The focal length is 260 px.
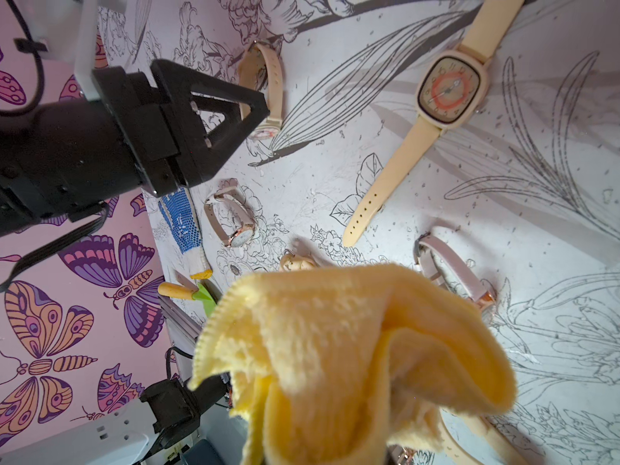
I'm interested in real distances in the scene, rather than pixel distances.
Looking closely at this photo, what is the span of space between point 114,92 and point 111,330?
0.694 m

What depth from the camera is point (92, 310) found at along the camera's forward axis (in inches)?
24.52

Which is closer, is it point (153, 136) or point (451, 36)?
point (451, 36)

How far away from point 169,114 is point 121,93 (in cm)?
2.4

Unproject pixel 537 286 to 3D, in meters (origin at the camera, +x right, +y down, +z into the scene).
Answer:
(0.129, 0.029, 0.140)

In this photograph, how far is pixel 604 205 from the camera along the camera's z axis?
113 mm

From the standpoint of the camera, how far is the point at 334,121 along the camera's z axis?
0.653ft

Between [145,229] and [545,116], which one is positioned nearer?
[545,116]

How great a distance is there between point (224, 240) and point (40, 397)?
625 mm

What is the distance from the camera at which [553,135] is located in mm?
118

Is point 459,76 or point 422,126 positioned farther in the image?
point 422,126

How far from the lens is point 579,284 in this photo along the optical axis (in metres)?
0.127

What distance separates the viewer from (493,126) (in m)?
0.133

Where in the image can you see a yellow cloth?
[355, 346]

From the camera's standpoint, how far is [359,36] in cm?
16.8

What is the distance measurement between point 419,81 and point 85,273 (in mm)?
729

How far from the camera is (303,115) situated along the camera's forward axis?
0.718 feet

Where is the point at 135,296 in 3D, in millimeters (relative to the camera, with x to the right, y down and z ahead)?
(-431, 148, 682)
